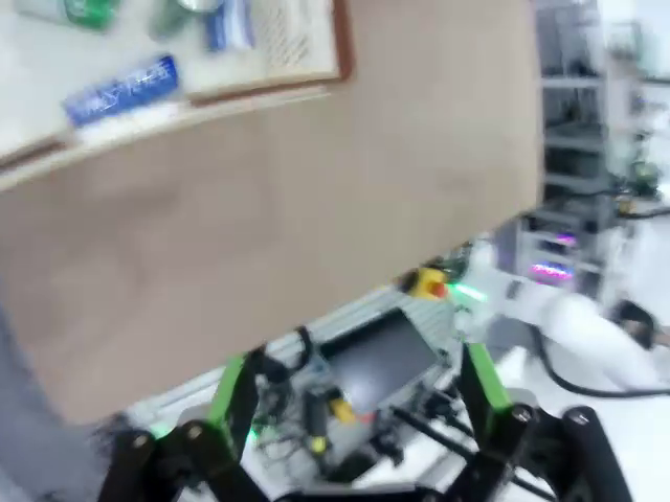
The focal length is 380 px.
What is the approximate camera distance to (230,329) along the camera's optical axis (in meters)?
0.529

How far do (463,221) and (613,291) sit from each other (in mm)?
2300

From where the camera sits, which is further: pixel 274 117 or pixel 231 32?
pixel 274 117

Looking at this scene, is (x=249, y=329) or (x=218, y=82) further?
(x=249, y=329)

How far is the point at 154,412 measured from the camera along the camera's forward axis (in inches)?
24.41

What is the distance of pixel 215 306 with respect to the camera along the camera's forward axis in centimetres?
50.7

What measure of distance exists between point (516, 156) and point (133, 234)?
868 mm

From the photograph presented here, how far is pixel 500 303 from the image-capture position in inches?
37.48

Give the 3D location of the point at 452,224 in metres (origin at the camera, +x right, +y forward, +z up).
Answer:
(0.243, 0.772, 0.071)

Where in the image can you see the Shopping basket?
[305,72]

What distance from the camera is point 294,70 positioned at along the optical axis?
0.356 m

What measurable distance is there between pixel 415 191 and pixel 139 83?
49.5 centimetres

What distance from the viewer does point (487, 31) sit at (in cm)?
69.5

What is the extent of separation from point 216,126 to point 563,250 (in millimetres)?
2957

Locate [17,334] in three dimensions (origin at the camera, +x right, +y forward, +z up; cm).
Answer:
(-39.8, 34.2, -9.5)

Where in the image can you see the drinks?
(120,89)

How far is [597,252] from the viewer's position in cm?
242.8

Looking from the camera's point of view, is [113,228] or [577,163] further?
[577,163]

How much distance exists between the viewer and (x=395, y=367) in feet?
2.664
